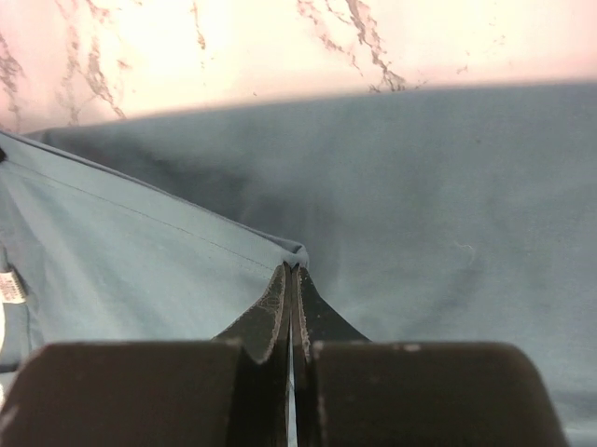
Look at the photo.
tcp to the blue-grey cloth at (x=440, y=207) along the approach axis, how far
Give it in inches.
1.0in
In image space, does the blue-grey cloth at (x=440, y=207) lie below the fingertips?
no
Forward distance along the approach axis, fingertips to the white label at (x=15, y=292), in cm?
5.0cm
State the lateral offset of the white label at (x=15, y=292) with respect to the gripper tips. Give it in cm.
19.8cm left
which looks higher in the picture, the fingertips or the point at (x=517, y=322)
the fingertips
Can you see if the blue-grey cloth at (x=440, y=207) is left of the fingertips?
no
